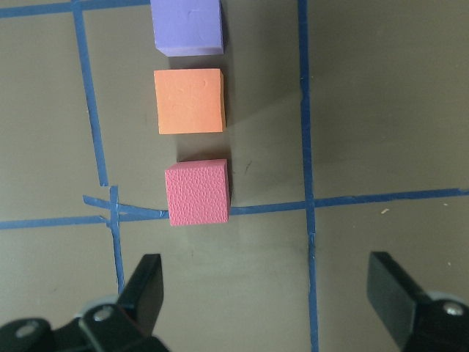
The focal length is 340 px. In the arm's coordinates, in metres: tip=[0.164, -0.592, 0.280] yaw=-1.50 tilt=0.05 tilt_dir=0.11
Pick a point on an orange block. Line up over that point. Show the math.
Orange block: pixel (189, 94)
Where the gripper would land: (255, 176)
Offset right in the picture ≈ -0.063 m
Offset up in the picture ≈ 0.089 m
Picture right, in the arm's axes = (cos(yaw), sin(yaw)) = (cos(-1.50), sin(-1.50)) = (0.071, -0.997)
Picture up, in the arm's axes = (-sin(yaw), cos(yaw)) = (0.997, 0.071)
Move = offset right × picture right + offset up × picture up = -0.063 × (0.071, -0.997) + 0.089 × (0.997, 0.071) = (0.084, 0.069) m
New position = tip + move = (0.164, -0.592) + (0.084, 0.069) = (0.248, -0.523) m
Length of the move = √(0.084² + 0.069²) = 0.109 m
Lined up already (within 0.02 m)? 0.109 ≥ 0.02, so no
